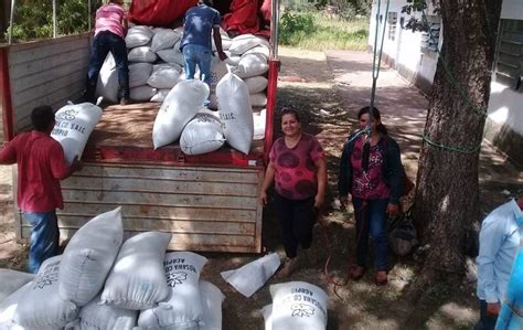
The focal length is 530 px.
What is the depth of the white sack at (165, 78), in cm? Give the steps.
Edges: (147, 79), (179, 79)
Physical size ≈ 33.3 cm
Size in pixels = 179 − 147 = 32 px
Depth = focal length × physical size / size in pixels = 530 × 33.3 / 32 = 551.5 cm
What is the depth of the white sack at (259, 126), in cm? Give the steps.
Edges: (260, 110), (260, 139)
Physical size ≈ 26.7 cm
Size in pixels = 139 − 110 = 29 px
Depth = focal length × physical size / size in pixels = 530 × 26.7 / 29 = 488.0 cm
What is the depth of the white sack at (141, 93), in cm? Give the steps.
Edges: (130, 91), (157, 91)
Physical size ≈ 28.4 cm
Size in pixels = 157 − 130 = 27 px
Depth = focal length × physical size / size in pixels = 530 × 28.4 / 27 = 557.5 cm
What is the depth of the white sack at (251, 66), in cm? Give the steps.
Edges: (236, 67), (269, 67)
Physical size ≈ 34.8 cm
Size in pixels = 269 − 236 = 33 px
Depth = focal length × physical size / size in pixels = 530 × 34.8 / 33 = 558.9 cm
